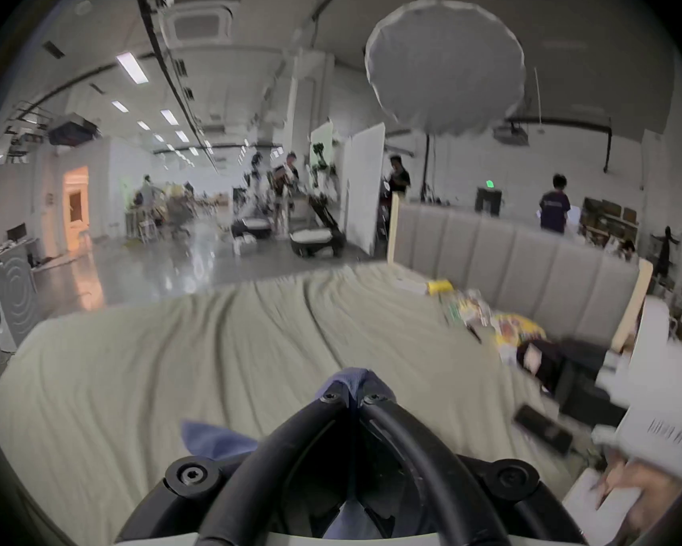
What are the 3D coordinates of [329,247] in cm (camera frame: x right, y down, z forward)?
(-14.9, -32.2, 289.7)

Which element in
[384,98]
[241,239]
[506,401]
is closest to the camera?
[506,401]

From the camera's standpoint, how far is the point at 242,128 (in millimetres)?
5895

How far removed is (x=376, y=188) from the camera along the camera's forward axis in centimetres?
268.1

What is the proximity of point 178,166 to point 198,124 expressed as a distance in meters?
1.52

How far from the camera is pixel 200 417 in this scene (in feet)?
1.01

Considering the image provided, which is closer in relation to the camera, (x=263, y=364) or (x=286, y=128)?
(x=263, y=364)

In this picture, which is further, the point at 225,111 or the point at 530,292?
the point at 225,111

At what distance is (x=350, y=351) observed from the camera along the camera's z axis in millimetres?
533

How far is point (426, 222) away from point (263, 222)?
10.999 feet

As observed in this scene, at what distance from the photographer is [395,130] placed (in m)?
7.83

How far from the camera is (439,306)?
771 mm

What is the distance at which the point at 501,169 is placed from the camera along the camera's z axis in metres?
5.39

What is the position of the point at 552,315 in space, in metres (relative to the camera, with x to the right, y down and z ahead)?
(0.708, 0.136, 0.534)

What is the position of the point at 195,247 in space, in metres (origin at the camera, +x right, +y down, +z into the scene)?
(-2.463, -0.445, 3.349)

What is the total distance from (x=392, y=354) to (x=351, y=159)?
11.202 ft

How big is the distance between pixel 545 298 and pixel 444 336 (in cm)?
40.5

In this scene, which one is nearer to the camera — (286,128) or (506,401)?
(506,401)

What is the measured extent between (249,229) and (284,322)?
10.969 feet

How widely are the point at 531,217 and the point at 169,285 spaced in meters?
7.99

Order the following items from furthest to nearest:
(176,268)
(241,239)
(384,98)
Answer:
(241,239) → (176,268) → (384,98)

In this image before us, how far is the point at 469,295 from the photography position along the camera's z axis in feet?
2.54

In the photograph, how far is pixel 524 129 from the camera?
4.22 m
